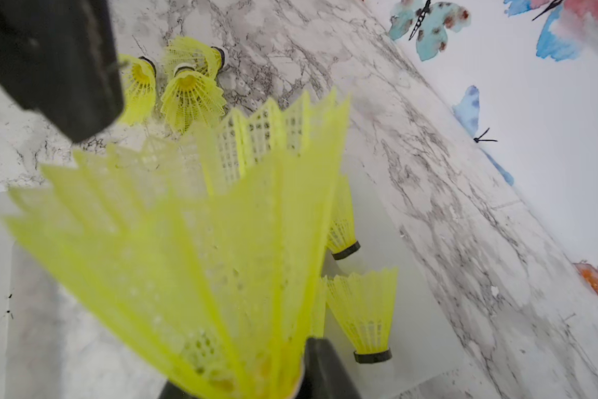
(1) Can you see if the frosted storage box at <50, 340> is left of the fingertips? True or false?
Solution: True.
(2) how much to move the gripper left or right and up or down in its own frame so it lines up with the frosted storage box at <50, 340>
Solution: 13.0 cm to the left, 10.7 cm down.
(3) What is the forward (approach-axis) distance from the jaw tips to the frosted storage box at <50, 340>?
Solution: 9.0 cm.
